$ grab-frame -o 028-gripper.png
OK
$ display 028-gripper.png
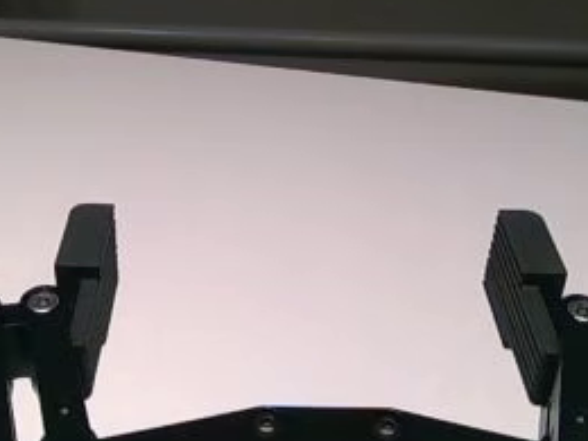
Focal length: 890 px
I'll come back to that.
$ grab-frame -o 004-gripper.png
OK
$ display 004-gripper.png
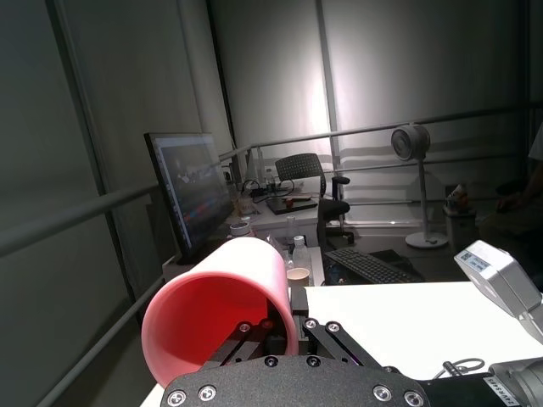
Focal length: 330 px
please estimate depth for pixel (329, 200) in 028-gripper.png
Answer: 37.5 cm.
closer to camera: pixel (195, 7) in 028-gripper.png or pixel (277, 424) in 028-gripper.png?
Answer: Pixel (277, 424) in 028-gripper.png.
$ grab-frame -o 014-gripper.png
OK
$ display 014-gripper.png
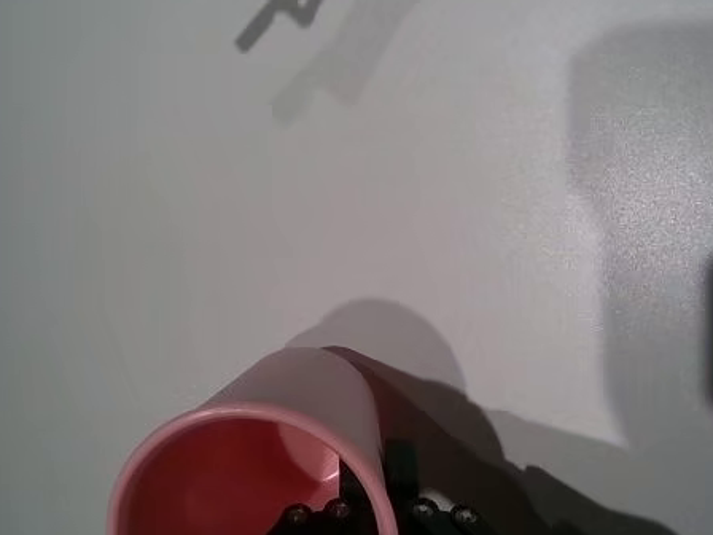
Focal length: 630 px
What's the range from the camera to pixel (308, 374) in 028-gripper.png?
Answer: 29.8 cm.
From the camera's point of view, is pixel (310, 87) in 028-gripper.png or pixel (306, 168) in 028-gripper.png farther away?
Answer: Pixel (310, 87) in 028-gripper.png.
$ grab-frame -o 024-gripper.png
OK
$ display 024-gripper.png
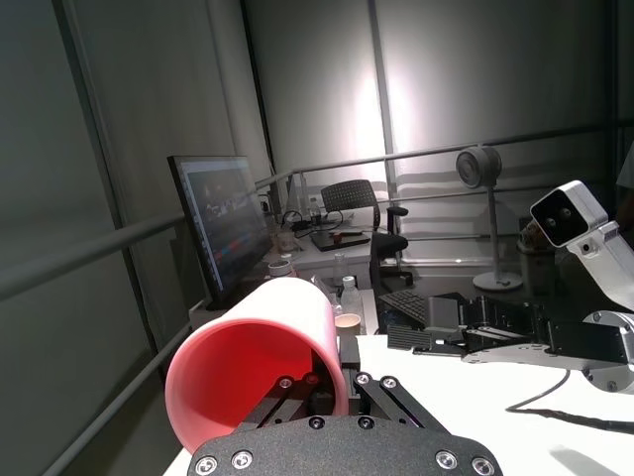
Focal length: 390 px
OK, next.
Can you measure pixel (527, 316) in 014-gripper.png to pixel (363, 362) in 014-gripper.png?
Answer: 6.1 cm.
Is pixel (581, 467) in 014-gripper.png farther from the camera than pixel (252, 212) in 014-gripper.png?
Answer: Nope.
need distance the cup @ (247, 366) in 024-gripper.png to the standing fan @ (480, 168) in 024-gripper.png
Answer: 242.2 cm.
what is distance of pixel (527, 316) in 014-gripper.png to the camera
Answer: 19.5 cm.
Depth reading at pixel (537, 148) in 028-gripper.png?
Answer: 41.2 cm.
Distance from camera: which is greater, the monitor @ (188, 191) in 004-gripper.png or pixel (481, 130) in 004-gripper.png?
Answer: Pixel (481, 130) in 004-gripper.png.
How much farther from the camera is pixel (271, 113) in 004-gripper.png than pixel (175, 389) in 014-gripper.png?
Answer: 270.2 cm.
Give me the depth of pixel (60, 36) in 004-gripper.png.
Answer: 110.6 cm.
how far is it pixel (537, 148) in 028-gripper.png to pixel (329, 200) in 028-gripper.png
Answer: 10.6 cm.
